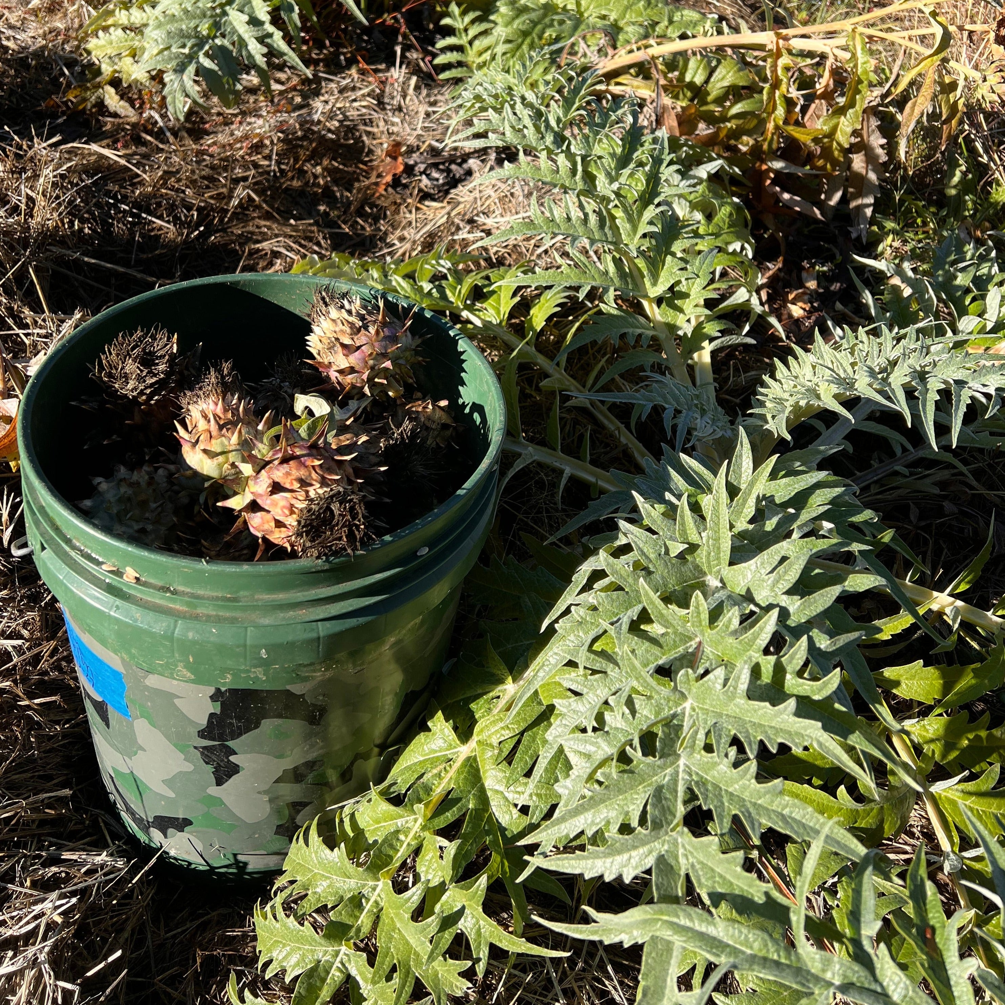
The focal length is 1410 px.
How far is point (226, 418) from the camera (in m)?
0.86
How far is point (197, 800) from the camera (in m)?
0.96
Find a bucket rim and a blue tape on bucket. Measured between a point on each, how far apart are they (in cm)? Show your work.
Bucket rim: pixel (258, 566), depth ≈ 81.0 cm
Blue tape on bucket: pixel (99, 673), depth ≈ 92.2 cm
Gap across the image ≈ 14.5 cm
Depth gap = 92.2 - 81.0 = 11.2 cm
Straight-line distance = √(gap across the image² + depth gap²) = √(14.5² + 11.2²) = 18.3 cm
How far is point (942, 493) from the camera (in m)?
1.31
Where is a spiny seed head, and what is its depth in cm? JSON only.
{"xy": [293, 477], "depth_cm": 83.9}
